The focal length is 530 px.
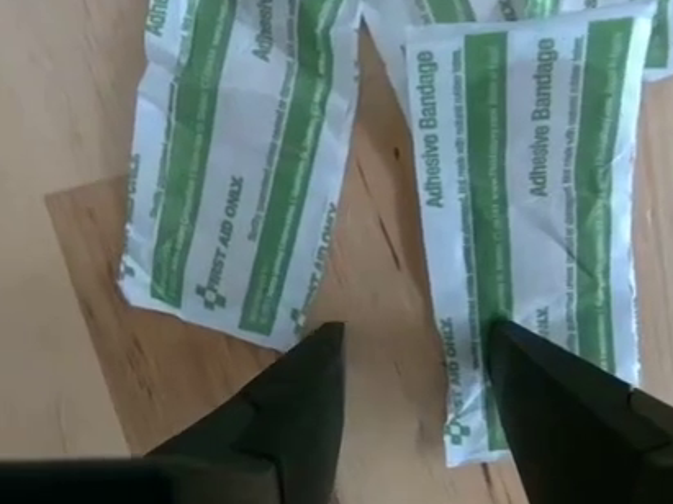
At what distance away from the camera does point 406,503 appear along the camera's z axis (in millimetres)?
114

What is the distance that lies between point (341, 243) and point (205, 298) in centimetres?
2.9

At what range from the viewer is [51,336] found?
0.360 feet

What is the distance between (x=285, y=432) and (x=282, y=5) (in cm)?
7.3

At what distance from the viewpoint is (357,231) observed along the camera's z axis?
103mm

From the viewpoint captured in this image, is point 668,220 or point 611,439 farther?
point 668,220

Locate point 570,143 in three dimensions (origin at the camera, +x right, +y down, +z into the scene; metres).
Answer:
(0.044, -0.020, 0.096)

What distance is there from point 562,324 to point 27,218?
10.7 centimetres

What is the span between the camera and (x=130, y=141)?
10.2 centimetres

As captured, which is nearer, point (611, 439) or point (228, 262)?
point (611, 439)

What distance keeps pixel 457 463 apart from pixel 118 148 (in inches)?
3.65

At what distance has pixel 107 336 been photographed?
0.363ft

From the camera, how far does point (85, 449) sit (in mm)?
113

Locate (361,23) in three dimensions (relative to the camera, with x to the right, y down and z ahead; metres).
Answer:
(0.005, -0.042, 0.097)

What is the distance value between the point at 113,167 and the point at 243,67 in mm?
31

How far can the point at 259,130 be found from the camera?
0.327 ft

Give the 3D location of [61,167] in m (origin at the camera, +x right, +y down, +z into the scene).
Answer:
(-0.052, -0.016, 0.104)

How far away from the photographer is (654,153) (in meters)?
0.10

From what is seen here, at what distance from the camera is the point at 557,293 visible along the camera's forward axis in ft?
0.33

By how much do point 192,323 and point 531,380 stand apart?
65mm

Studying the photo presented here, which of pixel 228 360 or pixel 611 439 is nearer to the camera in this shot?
pixel 611 439
